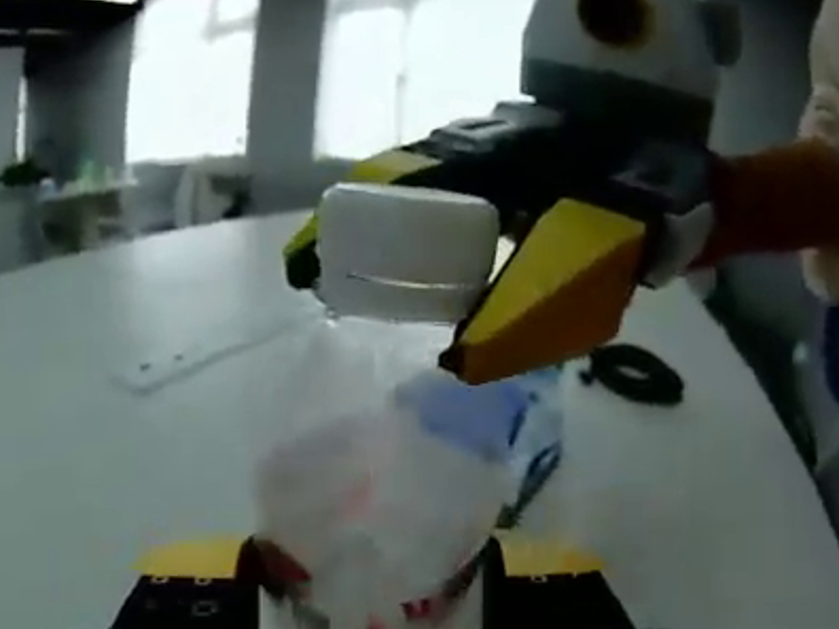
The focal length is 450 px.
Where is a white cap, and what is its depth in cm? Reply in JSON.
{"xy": [405, 253], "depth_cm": 6.9}
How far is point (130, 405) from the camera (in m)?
0.32
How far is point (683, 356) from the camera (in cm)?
49.0
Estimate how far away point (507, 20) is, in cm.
193.4
